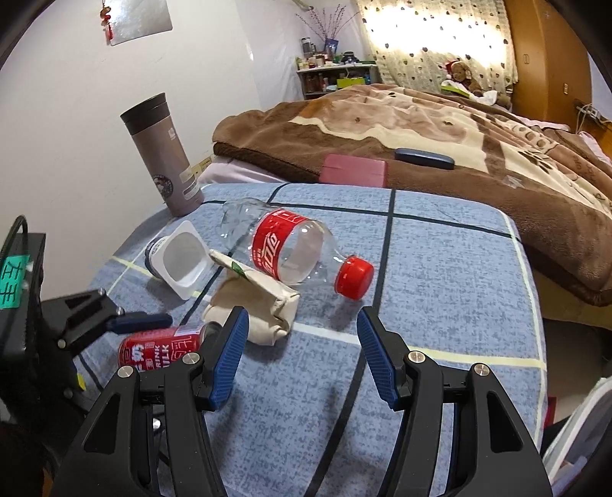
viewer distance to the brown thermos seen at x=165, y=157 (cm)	28.0
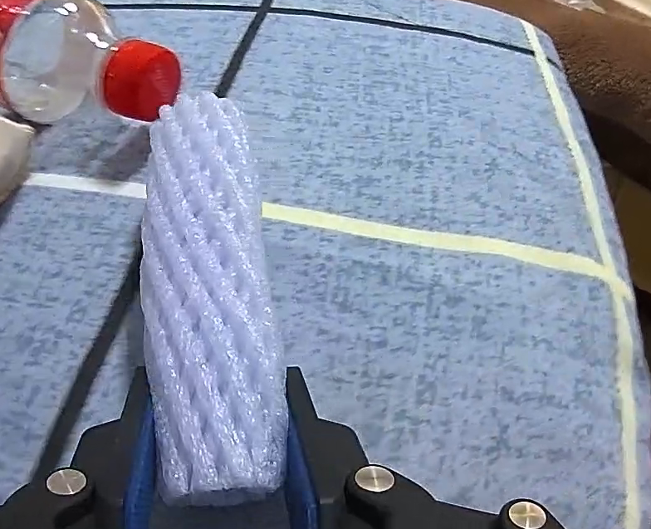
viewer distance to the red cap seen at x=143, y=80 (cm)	16.3
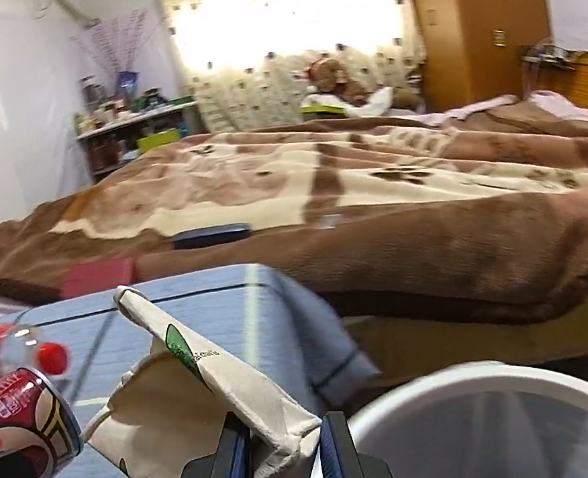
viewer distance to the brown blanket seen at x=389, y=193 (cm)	80.1
